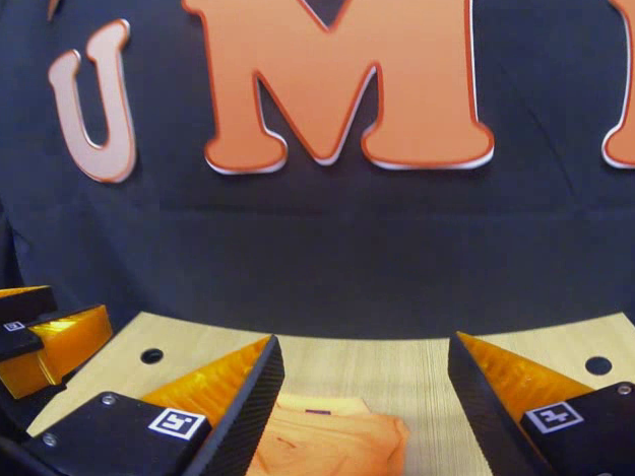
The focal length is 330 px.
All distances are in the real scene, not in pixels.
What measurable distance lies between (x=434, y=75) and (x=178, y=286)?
59.5 centimetres

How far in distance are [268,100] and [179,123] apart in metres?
0.137

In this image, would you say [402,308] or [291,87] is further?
[402,308]

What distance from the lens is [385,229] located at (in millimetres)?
436

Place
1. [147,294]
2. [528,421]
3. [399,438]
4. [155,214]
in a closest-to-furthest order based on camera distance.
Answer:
1. [528,421]
2. [399,438]
3. [155,214]
4. [147,294]

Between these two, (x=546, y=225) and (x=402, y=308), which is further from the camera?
(x=402, y=308)

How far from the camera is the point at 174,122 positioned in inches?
15.21

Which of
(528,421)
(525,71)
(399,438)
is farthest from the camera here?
(399,438)

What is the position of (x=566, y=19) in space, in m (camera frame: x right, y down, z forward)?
(0.275, -0.274, 0.201)

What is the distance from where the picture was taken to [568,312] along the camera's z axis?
49.0 cm

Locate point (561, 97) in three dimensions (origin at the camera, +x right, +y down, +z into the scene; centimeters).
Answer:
(28.3, -18.1, 26.7)

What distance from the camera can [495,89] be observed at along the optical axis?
0.933 ft

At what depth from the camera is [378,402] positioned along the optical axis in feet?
1.520

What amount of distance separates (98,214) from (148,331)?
319 millimetres

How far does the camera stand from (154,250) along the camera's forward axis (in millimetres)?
551

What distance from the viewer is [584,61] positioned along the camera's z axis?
226 mm

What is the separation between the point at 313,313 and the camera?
56.9cm

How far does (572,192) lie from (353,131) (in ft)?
1.040

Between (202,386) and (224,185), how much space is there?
14.55 inches

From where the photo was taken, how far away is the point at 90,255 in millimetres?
582

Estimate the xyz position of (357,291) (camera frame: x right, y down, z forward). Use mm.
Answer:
(63, 100, 521)

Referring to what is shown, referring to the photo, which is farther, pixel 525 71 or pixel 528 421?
pixel 525 71

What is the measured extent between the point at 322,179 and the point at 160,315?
565 millimetres
